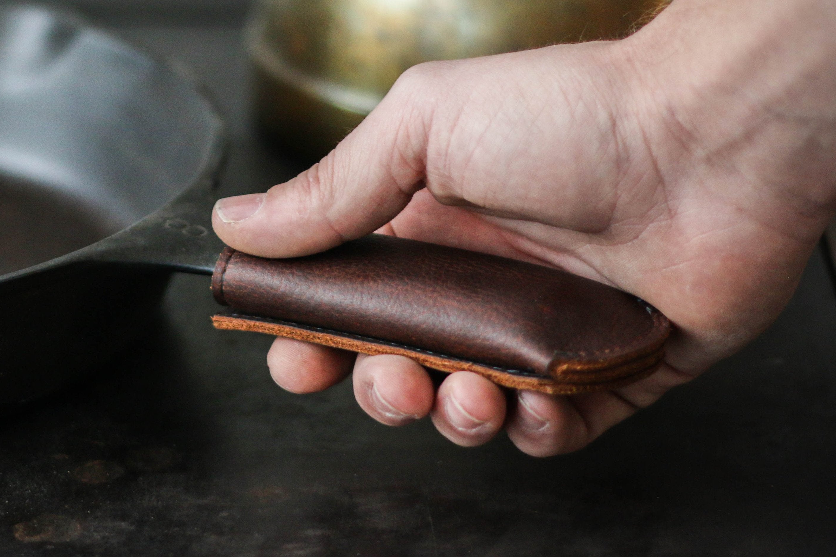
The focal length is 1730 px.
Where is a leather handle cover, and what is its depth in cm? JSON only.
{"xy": [448, 311], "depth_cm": 47.0}
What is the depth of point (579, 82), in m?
0.501
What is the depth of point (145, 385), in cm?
57.0
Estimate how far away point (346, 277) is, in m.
0.485
